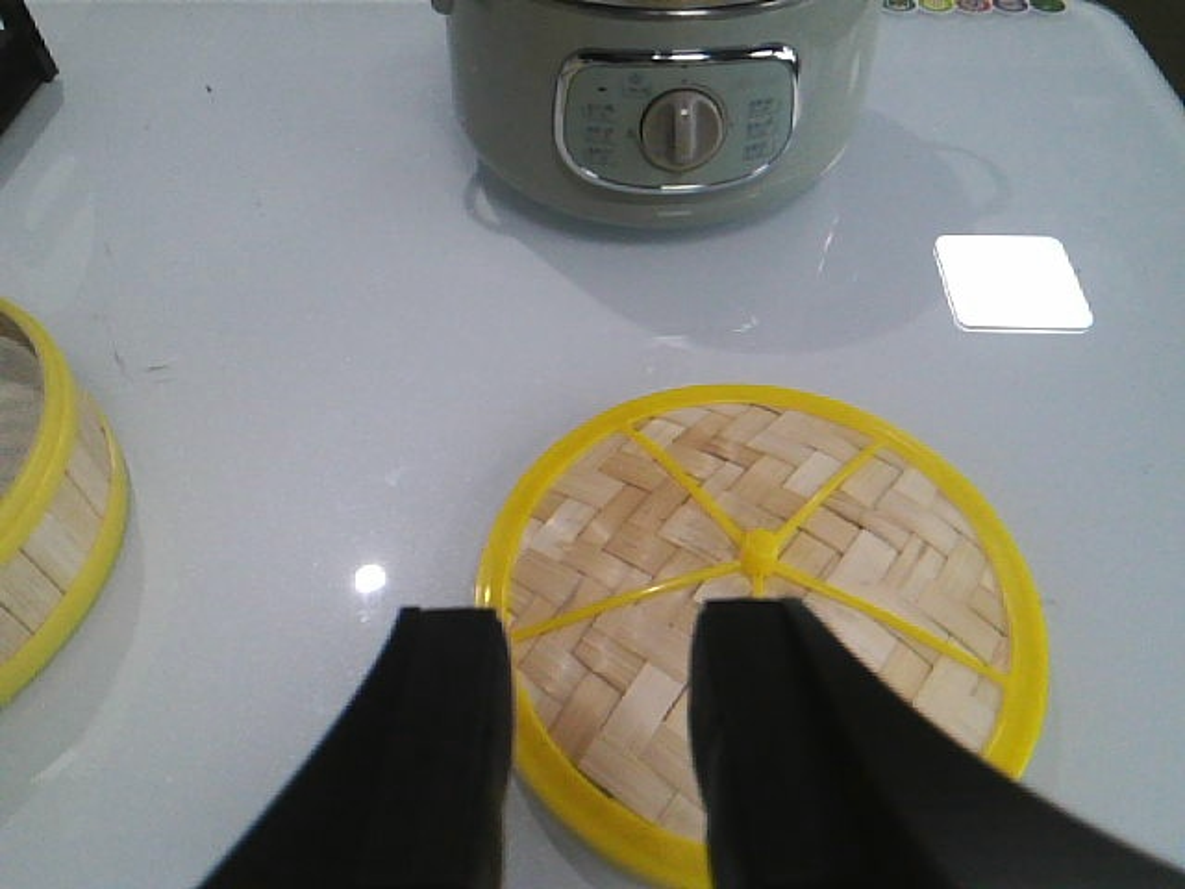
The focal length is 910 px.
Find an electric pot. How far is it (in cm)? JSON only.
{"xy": [678, 108], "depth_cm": 43.5}
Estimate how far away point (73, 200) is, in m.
0.554
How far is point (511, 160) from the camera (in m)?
0.502
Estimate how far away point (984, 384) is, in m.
0.453
